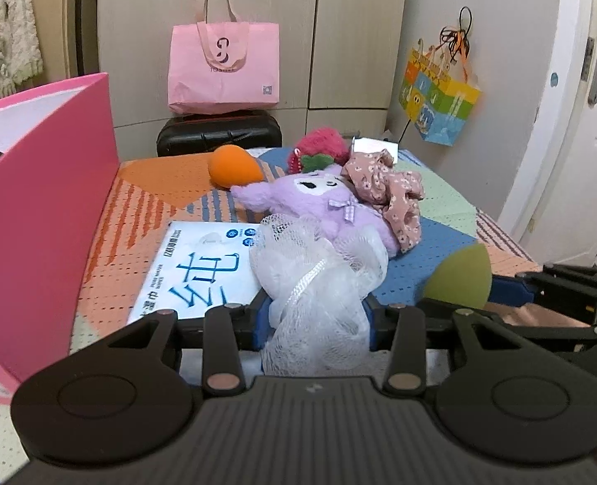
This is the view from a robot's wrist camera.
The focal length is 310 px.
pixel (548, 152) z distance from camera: 565 mm
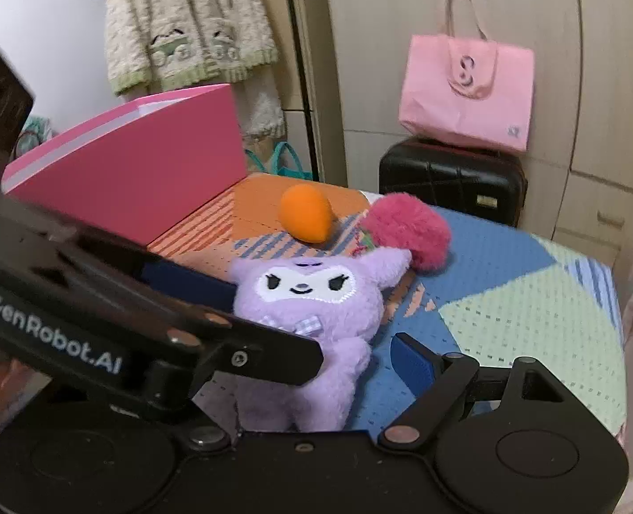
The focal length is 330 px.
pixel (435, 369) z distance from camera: 97 mm
